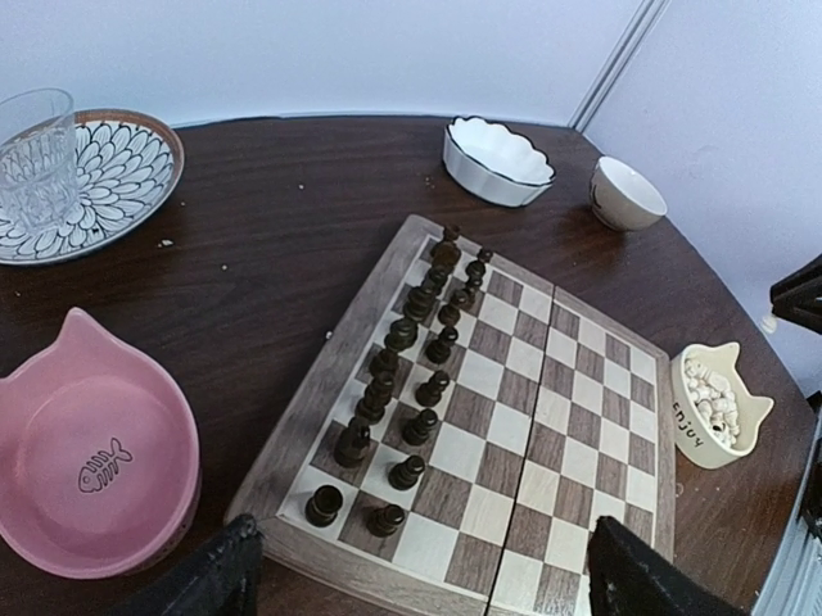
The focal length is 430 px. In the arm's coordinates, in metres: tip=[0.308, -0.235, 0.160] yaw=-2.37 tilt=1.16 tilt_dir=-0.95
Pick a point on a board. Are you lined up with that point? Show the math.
Board: at (552, 439)
Spot straight below the gripper: (345, 585)
Offset right in the picture ≈ 0.131 m
Offset up in the picture ≈ 0.100 m
Picture right, in the arm's axes = (cos(yaw), sin(yaw)) = (cos(-2.37), sin(-2.37)) = (-0.717, -0.697)
Picture up, in the arm's axes = (-sin(yaw), cos(yaw)) = (0.697, -0.717)
Move = offset right × picture right + offset up × picture up = 0.131 × (-0.717, -0.697) + 0.100 × (0.697, -0.717) = (-0.024, -0.163) m
Goal = tip + move = (0.308, -0.235) + (-0.024, -0.163) = (0.284, -0.398) m
Length of the move = √((-0.024)² + (-0.163)²) = 0.165 m
Lined up (within 0.02 m)? 0.165 ≥ 0.02, so no
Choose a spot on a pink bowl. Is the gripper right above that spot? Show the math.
Pink bowl: at (100, 448)
Spot straight below the gripper: (345, 585)
Offset right in the picture ≈ -0.144 m
Offset up in the picture ≈ 0.045 m
Picture right, in the arm's axes = (cos(yaw), sin(yaw)) = (cos(-2.37), sin(-2.37)) = (-0.717, -0.697)
Picture up, in the arm's axes = (-sin(yaw), cos(yaw)) = (0.697, -0.717)
Move = offset right × picture right + offset up × picture up = -0.144 × (-0.717, -0.697) + 0.045 × (0.697, -0.717) = (0.135, 0.068) m
Goal = tip + move = (0.308, -0.235) + (0.135, 0.068) = (0.443, -0.167) m
Length of the move = √(0.135² + 0.068²) = 0.151 m
Lined up (within 0.02 m)? 0.151 ≥ 0.02, so no
